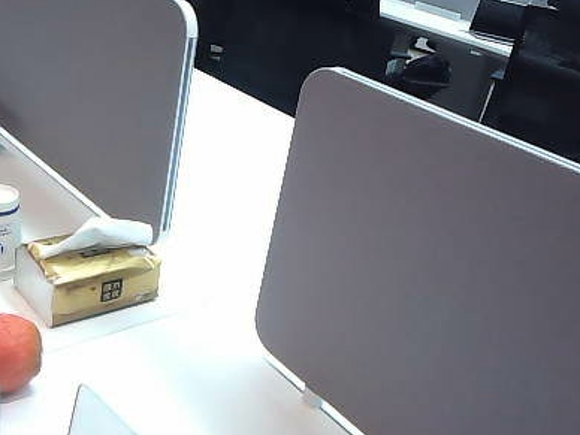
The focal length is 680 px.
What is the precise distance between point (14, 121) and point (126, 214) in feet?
1.170

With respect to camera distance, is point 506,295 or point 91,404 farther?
point 506,295

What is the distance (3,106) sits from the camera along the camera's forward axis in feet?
3.780

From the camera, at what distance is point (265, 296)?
2.424 feet

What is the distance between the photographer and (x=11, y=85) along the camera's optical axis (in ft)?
3.665

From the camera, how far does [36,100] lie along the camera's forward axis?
106.3cm

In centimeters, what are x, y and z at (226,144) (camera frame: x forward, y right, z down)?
(141.7, -13.3, -15.3)

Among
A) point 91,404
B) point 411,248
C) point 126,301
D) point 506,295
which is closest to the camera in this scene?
point 91,404

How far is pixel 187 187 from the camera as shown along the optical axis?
116.3cm

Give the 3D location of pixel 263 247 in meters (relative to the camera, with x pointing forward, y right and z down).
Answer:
(1.029, -0.040, 0.045)

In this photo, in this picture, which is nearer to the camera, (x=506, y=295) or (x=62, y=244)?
(x=506, y=295)

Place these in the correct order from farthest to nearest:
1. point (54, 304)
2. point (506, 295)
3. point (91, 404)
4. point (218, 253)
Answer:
1. point (218, 253)
2. point (54, 304)
3. point (506, 295)
4. point (91, 404)

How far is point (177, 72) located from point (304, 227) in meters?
0.258

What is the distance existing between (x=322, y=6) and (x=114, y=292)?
5.886 ft

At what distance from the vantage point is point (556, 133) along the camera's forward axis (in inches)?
113.57

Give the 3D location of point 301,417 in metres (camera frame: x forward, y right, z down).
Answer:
(0.703, 0.012, 0.206)

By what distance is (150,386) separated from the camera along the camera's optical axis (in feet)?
2.292

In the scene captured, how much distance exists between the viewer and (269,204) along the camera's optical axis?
1180 millimetres

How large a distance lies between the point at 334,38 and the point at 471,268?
1.944 m

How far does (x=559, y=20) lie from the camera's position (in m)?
2.725

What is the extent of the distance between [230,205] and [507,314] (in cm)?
67.5

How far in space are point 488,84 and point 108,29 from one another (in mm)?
3256

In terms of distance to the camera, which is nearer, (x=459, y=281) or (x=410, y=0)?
(x=459, y=281)
